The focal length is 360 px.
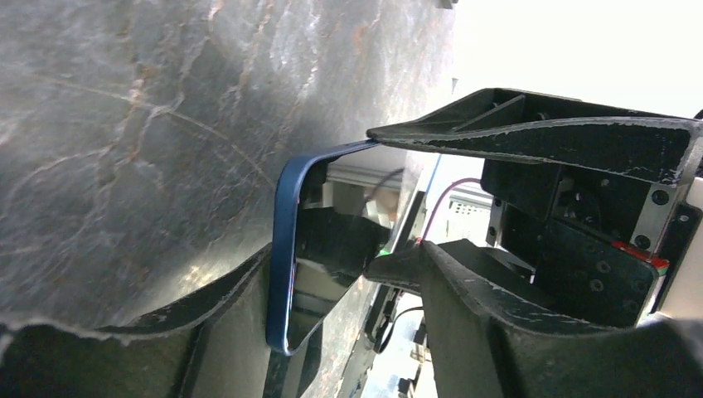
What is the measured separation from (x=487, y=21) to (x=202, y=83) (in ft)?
1.518

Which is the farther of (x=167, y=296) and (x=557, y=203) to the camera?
(x=557, y=203)

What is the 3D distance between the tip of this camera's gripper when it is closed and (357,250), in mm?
25

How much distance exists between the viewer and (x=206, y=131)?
11.9 cm

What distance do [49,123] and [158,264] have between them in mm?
52

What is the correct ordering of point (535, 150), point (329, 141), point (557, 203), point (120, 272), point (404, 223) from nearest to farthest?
point (120, 272) < point (535, 150) < point (557, 203) < point (329, 141) < point (404, 223)

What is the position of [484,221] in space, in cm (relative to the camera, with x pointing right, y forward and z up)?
(29.3, 82.5, -5.0)

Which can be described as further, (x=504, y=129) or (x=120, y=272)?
(x=504, y=129)

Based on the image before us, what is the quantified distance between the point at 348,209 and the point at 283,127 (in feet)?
0.159

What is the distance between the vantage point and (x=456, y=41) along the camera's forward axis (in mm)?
479

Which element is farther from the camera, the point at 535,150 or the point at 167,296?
the point at 535,150

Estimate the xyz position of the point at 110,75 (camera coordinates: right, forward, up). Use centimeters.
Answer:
(-6.0, 8.7, 3.0)

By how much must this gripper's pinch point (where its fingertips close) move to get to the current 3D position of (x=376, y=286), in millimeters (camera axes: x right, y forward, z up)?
(24, 253, -78)

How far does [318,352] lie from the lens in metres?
0.235

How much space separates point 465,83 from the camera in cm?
57.3

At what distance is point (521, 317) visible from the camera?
0.069 meters

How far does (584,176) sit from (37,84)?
0.199m

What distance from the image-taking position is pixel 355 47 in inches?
8.09

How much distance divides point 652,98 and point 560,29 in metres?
0.162

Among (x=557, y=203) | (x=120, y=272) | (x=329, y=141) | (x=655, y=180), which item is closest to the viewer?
(x=120, y=272)

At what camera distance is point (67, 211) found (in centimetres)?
8.5

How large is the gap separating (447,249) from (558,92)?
17.02 inches

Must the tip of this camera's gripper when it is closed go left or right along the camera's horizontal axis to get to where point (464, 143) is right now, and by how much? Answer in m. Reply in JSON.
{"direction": "right", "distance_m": 0.048}

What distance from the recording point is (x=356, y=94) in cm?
22.3

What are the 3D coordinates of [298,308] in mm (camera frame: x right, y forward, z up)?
(-20, 121, -36)

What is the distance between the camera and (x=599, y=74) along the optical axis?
1.563ft

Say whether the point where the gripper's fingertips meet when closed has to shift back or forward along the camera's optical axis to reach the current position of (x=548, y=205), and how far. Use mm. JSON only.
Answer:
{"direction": "forward", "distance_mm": 29}
